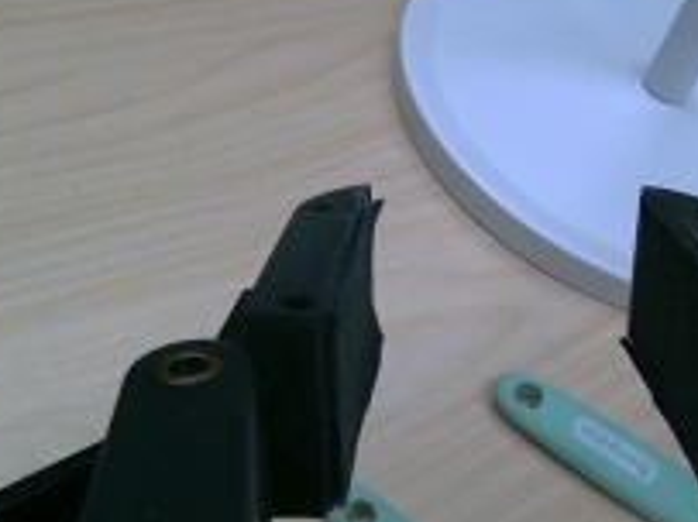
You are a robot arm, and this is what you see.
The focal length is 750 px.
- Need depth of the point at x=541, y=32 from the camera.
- 28.6 cm.
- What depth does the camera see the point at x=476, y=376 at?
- 20.3 cm.
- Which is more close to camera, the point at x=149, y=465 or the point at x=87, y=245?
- The point at x=149, y=465.
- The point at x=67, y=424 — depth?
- 18.5 cm.
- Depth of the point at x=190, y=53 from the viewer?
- 26.9 cm.
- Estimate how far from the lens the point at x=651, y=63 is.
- 27.0 cm.
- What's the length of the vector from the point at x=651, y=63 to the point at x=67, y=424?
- 22.9 cm.
